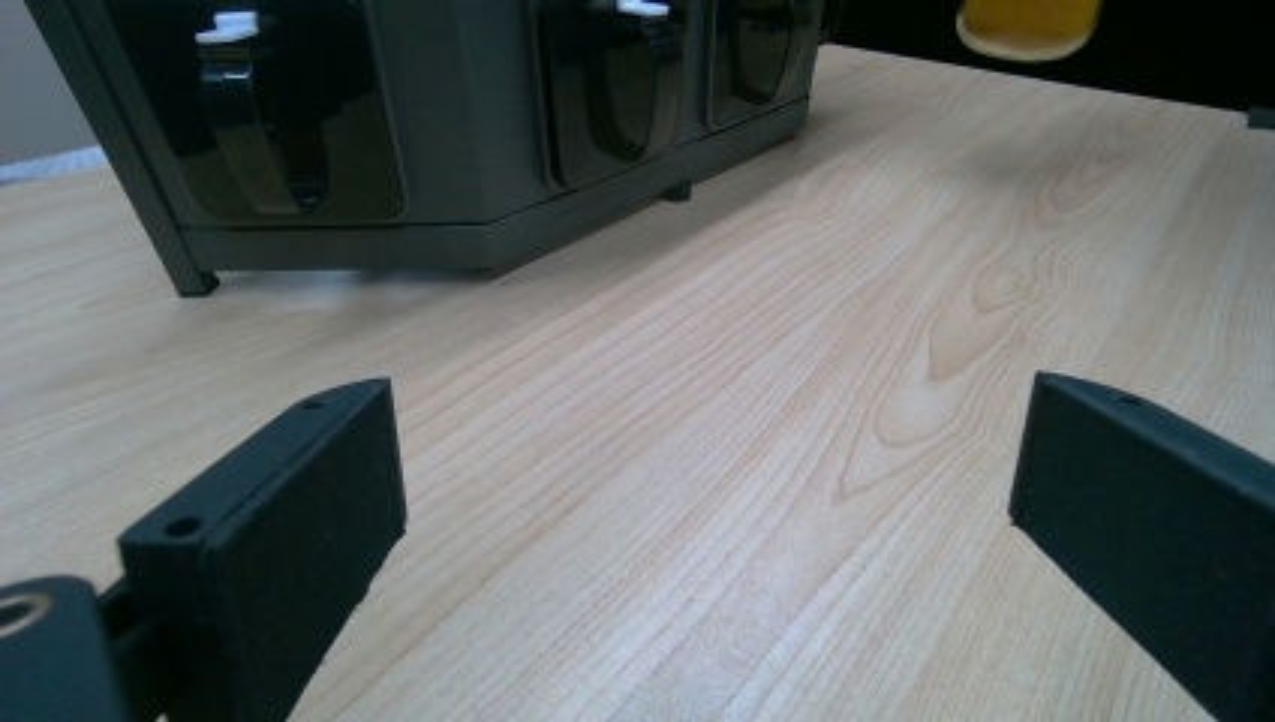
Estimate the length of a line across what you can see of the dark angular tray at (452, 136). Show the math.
Actual size ≈ 32.9 cm
Edge pixels: (103, 148), (762, 148)
Size in pixels = 762 − 103 = 659 px
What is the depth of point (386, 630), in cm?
16.1
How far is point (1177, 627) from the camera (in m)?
0.07
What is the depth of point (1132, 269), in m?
0.30
